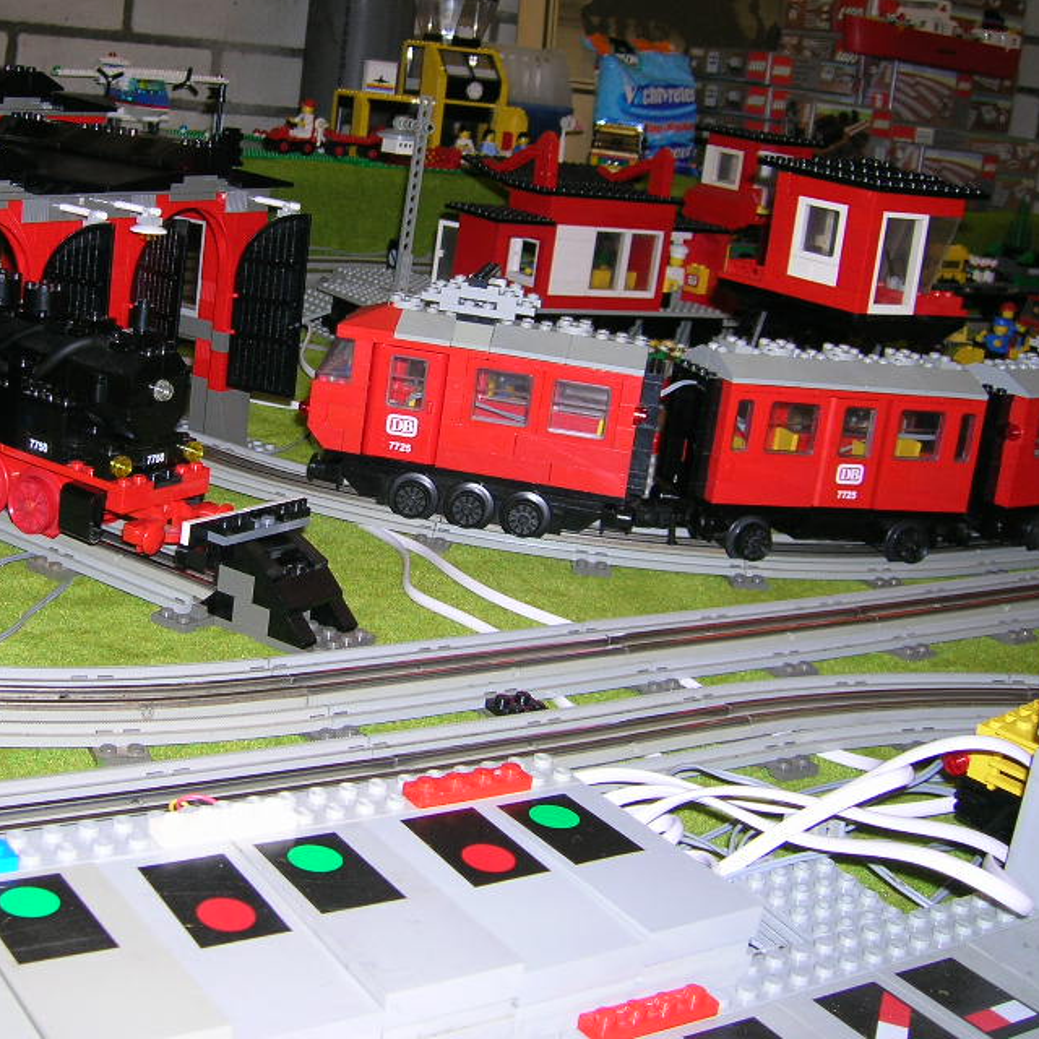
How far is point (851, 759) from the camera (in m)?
0.505
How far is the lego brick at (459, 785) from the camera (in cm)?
39.8
